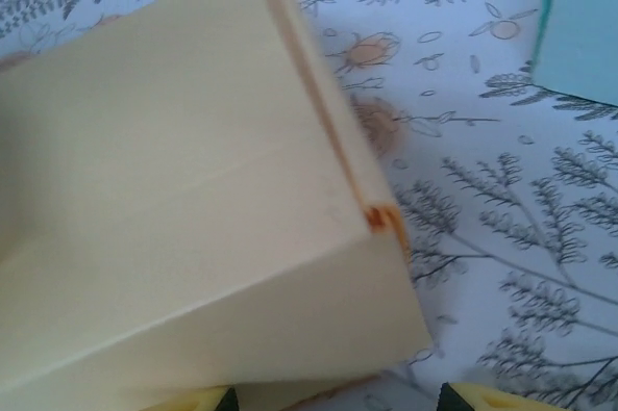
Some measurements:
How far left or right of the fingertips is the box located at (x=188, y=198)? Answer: 3.2 cm left
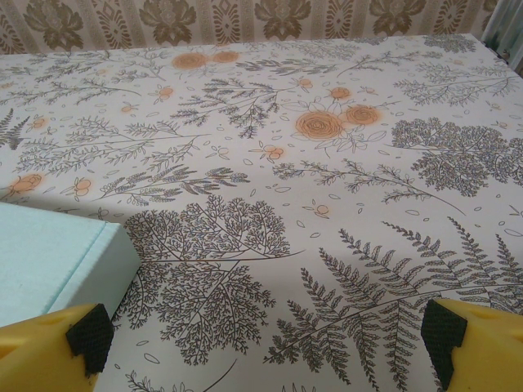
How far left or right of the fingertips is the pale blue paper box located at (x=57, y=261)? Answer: 9.5 cm left
